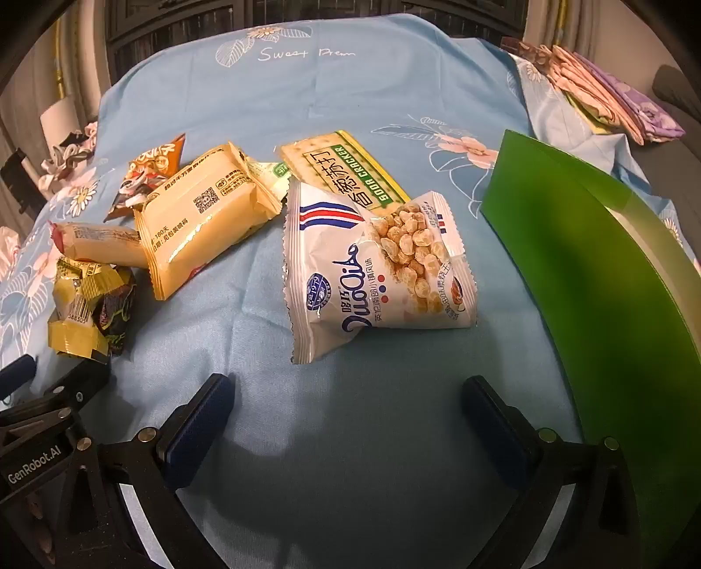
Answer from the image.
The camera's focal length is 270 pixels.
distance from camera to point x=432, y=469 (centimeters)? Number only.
8.2
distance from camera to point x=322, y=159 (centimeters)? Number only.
15.5
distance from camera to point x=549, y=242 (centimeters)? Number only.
11.3
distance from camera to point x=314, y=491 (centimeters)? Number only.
7.7
